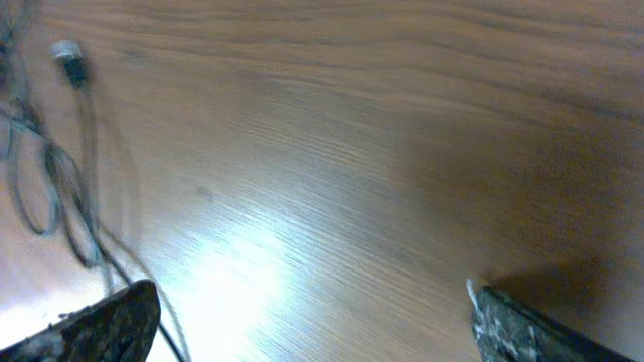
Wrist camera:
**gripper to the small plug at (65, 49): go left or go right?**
left

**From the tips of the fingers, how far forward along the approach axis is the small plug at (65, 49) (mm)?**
175

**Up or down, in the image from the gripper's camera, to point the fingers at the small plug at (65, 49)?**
up

